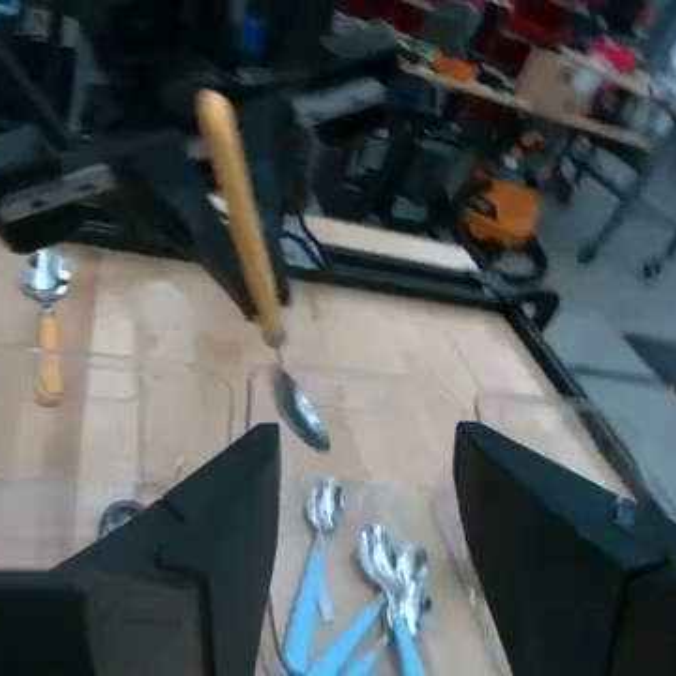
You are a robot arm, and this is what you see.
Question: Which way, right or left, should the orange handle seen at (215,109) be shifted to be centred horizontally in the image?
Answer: Right.

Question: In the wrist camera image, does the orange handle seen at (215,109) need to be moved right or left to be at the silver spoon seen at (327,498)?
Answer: Right.

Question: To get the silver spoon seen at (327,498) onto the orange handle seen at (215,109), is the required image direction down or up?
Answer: Up.

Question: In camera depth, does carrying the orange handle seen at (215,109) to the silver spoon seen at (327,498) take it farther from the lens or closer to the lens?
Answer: Farther.

